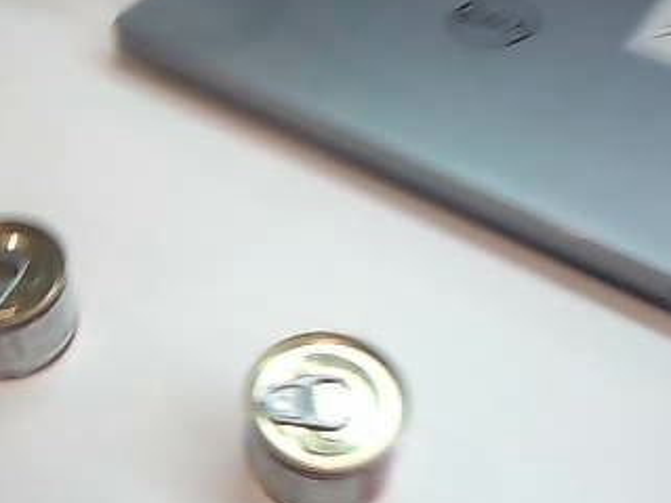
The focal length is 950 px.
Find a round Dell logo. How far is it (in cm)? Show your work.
Pixel: (489, 19)
Opposite edges: (449, 21), (539, 21)
Span in pixels = 539 - 449 = 90 px
Actual span ≈ 4.5 cm
Depth = focal length × actual span / span in pixels = 950 × 4.5 / 90 = 47.5 cm
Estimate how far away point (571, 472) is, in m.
0.344
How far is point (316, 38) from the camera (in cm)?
48.0
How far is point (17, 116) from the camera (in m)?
0.476
